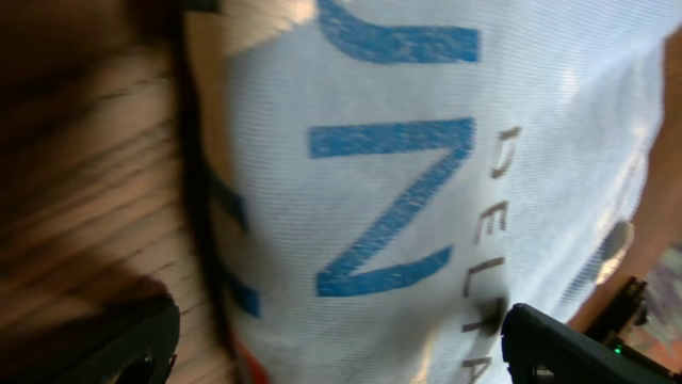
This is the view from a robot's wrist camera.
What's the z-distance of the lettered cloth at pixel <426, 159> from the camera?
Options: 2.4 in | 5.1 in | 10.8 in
2.4 in
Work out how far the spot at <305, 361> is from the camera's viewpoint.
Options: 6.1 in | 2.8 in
2.8 in
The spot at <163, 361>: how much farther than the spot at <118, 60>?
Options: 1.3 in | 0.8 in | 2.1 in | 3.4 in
0.8 in
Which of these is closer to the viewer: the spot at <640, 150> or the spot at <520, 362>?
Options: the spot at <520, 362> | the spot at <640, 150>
the spot at <520, 362>
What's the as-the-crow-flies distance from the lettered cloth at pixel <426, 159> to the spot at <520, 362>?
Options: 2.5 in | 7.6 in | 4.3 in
2.5 in
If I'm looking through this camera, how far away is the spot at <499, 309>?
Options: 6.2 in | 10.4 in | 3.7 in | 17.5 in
3.7 in
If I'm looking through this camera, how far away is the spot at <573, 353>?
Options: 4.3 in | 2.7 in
2.7 in
